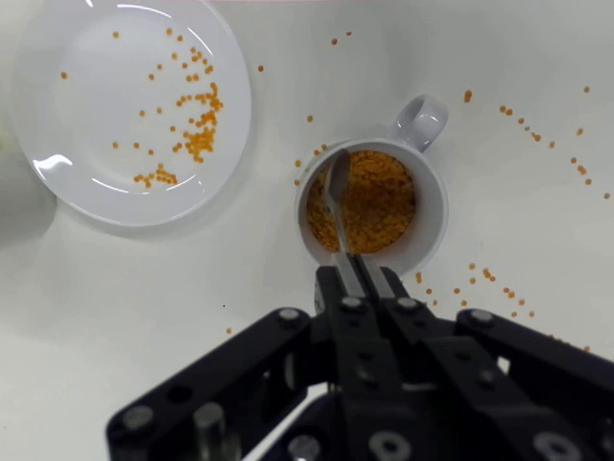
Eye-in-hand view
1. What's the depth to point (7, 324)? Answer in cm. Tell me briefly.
The camera sees point (7, 324) at a depth of 37.4 centimetres.
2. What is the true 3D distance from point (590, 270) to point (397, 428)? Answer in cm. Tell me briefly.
The segment joining point (590, 270) and point (397, 428) has a length of 36.0 centimetres.
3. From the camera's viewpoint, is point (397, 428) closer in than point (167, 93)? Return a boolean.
True
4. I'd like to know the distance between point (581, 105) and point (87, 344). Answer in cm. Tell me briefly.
Point (581, 105) and point (87, 344) are 44.4 centimetres apart.
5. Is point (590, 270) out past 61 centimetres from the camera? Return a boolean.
False
